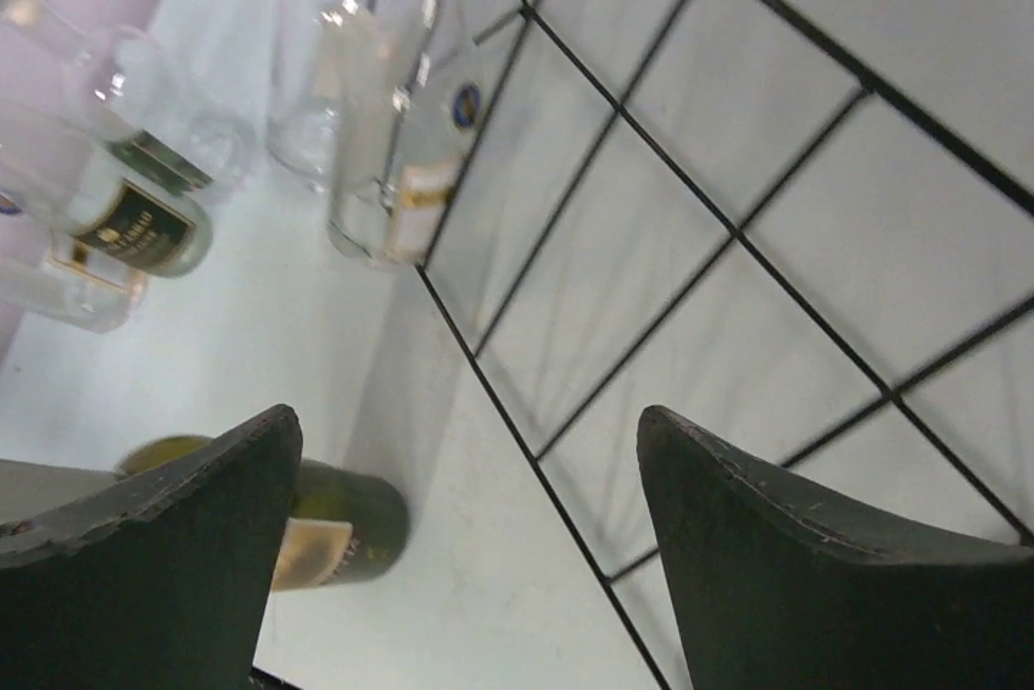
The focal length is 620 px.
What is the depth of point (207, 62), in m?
0.679
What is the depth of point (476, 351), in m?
0.455
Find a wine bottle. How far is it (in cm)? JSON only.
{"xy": [59, 178], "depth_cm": 46.1}
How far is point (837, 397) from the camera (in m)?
0.362
